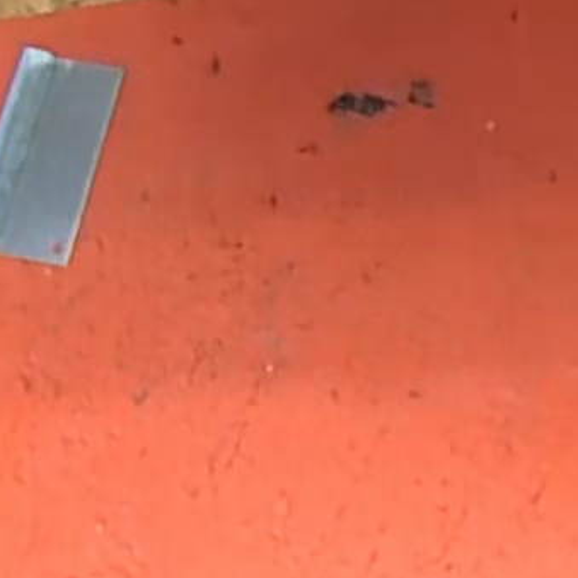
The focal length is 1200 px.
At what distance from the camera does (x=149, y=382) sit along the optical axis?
0.187m

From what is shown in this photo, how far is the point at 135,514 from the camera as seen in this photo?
180 millimetres

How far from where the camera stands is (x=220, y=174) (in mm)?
200

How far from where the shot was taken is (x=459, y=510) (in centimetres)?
17.9

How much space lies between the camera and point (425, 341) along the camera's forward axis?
0.188 meters

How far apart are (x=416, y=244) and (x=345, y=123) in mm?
26

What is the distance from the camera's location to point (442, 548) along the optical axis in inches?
6.96

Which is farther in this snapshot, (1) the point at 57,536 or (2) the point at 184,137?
(2) the point at 184,137

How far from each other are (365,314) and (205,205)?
0.107ft

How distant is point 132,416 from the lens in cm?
18.6

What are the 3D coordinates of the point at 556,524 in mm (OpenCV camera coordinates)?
(39, 34, 177)

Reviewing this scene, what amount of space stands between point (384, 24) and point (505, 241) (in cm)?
4.6

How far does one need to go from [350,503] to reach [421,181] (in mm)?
54

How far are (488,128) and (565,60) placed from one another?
0.064 feet

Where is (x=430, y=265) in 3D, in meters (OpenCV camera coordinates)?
(0.023, -0.004, 0.192)

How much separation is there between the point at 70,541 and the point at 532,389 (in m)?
0.072

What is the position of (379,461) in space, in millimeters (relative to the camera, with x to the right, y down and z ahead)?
(14, 25, 182)

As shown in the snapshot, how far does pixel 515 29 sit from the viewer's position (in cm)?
20.8

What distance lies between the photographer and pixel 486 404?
18.4cm
